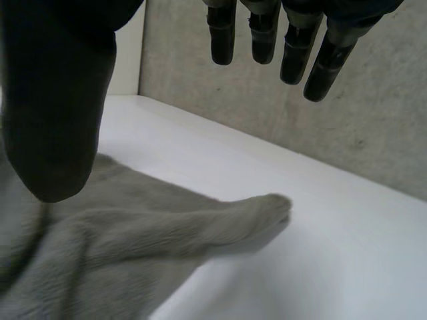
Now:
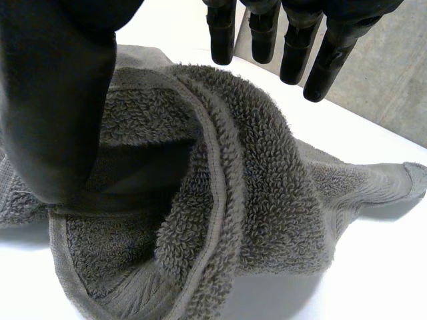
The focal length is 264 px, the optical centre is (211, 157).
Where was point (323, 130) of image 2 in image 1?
[214, 165]
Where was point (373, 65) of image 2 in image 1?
[257, 93]
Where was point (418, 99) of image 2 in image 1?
[295, 118]
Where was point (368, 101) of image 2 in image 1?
[260, 124]
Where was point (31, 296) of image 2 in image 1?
out of view
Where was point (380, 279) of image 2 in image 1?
out of view
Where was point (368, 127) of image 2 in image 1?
[261, 149]
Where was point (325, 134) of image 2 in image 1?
[215, 169]
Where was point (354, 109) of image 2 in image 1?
[251, 132]
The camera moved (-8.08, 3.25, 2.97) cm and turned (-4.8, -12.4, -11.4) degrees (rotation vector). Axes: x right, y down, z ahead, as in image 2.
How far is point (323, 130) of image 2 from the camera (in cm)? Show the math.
In image 1: (214, 165)
Lens distortion: small
Corrected for the turn = (214, 165) rotated by (4.8, 12.4, 11.4) degrees = (272, 149)
Shift in x = 272 - 323 = -51 px
Pixels from centre = 272 - 211 = 61 px
Depth = (focal length * move right - pixels from centre * move ahead) / shift = (264 * (-8.08) - 61 * 2.97) / (-51) = (-2133.12 - 181.17) / (-51) = -2314.29 / (-51) = 45.4 cm
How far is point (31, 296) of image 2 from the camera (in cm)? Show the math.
In image 1: out of view, so can't triangulate
Estimated depth ≈ 11.7 cm
